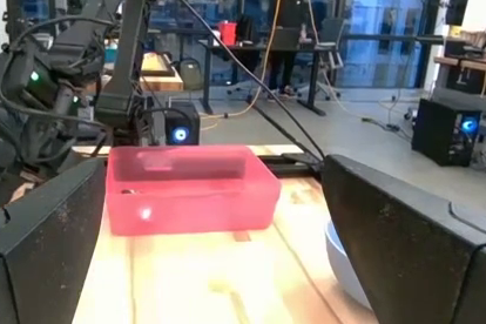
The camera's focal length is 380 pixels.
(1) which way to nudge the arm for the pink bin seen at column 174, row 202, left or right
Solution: Left.
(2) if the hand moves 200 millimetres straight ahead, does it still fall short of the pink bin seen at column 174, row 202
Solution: Yes.
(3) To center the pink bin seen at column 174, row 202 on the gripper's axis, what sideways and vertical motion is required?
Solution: Left 30 millimetres; down 245 millimetres.
